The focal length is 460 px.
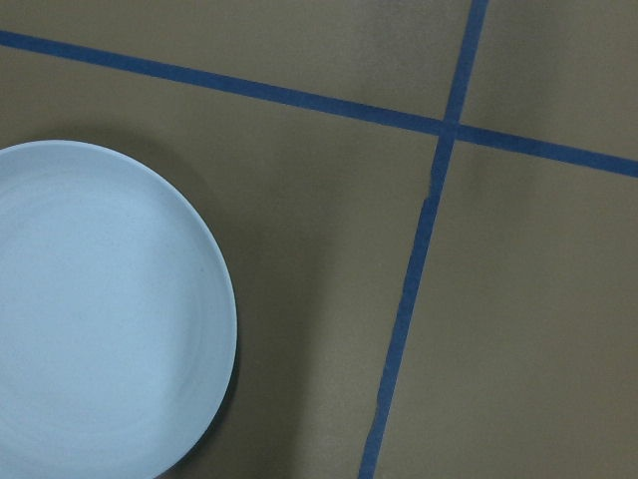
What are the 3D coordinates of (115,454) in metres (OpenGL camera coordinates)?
(-0.136, -0.143, -0.304)

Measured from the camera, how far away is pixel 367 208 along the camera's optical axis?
0.298 metres

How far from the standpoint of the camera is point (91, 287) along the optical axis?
1.014ft

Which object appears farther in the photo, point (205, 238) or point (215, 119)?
point (215, 119)

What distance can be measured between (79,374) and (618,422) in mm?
355

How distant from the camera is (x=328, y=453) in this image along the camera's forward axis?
0.307 meters

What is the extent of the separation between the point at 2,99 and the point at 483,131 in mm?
322

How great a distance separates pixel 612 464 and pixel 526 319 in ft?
0.358

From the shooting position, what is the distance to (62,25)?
307 mm

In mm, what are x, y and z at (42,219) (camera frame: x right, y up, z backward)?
(-185, 13, -306)

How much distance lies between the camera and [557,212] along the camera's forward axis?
0.949ft

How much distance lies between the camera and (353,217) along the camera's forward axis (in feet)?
0.980

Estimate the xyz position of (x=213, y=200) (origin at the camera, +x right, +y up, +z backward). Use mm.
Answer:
(-71, 25, -306)

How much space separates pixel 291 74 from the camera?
29.7 centimetres

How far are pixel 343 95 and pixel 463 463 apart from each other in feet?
0.825

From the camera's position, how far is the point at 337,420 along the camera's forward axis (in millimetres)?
306

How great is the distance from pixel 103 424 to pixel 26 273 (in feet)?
0.374

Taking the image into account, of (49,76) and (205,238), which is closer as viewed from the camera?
(205,238)

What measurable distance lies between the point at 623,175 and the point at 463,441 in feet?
0.646

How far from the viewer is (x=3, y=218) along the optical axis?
30.4cm
